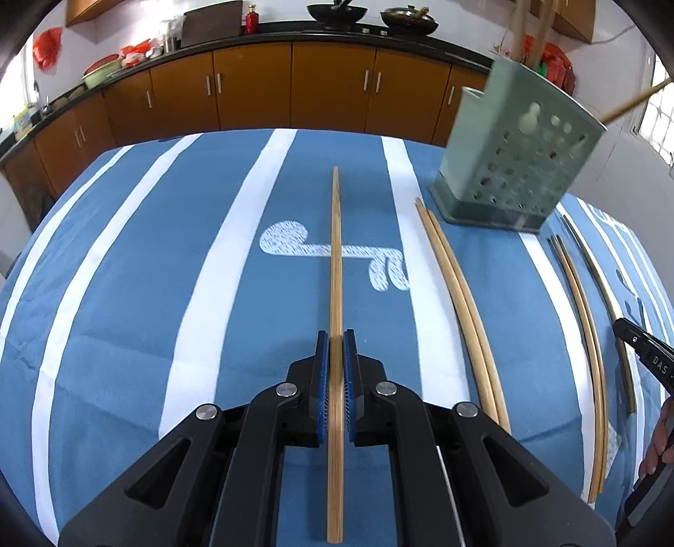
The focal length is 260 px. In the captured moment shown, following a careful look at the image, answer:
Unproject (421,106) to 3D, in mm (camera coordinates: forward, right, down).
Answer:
(1058, 429, -837)

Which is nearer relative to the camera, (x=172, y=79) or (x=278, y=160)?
(x=278, y=160)

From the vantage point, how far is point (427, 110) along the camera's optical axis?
107.3 centimetres

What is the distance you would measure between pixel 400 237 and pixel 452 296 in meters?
0.057

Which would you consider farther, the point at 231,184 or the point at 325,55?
the point at 325,55

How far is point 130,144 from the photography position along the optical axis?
1.043 m

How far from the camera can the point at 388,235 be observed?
183 millimetres

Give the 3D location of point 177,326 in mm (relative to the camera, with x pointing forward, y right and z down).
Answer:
(125, -89, 30)

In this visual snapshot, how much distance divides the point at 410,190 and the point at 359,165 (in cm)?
5.7

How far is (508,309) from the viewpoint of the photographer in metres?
0.151

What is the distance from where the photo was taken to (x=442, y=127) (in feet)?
3.762

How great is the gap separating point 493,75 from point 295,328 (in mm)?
198

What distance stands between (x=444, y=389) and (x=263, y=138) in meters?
0.296

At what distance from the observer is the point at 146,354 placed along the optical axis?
0.112 metres

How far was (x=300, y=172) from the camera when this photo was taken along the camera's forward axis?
0.733 ft

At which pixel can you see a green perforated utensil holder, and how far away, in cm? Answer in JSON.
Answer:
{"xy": [518, 164], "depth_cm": 14.9}

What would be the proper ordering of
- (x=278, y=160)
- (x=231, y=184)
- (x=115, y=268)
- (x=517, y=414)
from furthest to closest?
(x=278, y=160), (x=231, y=184), (x=115, y=268), (x=517, y=414)

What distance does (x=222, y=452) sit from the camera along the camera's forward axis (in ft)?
0.186

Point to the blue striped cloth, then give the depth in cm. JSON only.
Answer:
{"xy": [126, 294], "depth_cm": 13.2}

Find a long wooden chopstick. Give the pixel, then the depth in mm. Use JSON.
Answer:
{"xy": [335, 261], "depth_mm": 159}
